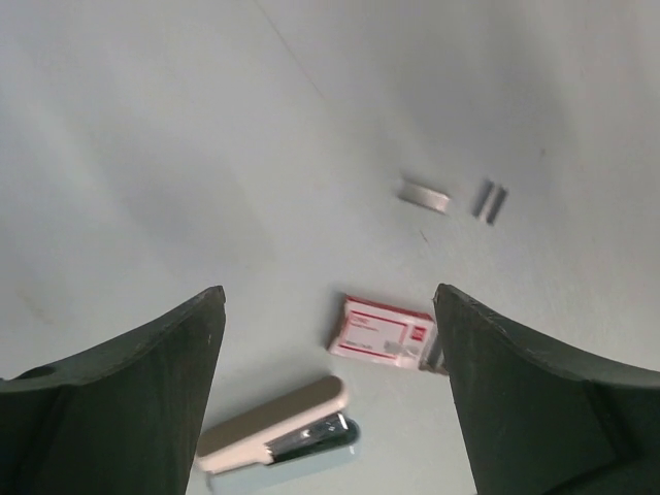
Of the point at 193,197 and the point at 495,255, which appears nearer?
the point at 193,197

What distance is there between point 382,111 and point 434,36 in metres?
0.056

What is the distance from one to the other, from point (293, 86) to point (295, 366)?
181mm

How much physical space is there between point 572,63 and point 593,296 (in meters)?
0.179

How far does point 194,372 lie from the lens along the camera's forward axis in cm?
11.4

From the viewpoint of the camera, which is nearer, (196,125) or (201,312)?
(201,312)

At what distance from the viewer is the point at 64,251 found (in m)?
0.226

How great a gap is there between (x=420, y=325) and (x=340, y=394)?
0.248ft

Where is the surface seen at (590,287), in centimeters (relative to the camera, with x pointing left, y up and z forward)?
(-20.6, -2.9, 32.0)

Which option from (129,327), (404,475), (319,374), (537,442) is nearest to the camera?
(537,442)

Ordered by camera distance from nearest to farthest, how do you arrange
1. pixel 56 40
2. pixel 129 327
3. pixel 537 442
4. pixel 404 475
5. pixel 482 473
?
pixel 537 442 → pixel 482 473 → pixel 56 40 → pixel 129 327 → pixel 404 475

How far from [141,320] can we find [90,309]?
29 millimetres

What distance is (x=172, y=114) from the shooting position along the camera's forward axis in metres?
0.223

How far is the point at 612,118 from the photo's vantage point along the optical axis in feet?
0.948

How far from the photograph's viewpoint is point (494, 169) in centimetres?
27.7

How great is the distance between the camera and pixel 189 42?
0.217 metres

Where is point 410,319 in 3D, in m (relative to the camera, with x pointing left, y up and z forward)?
(-0.055, -0.049, 0.287)

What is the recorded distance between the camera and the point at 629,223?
315 mm

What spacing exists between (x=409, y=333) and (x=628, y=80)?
9.39 inches

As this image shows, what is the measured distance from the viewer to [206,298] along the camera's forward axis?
129 mm

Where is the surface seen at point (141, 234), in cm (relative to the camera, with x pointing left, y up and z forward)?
(11.2, 0.9, 23.4)

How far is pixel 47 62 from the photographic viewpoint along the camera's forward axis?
8.04 inches

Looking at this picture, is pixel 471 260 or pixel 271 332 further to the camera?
pixel 471 260
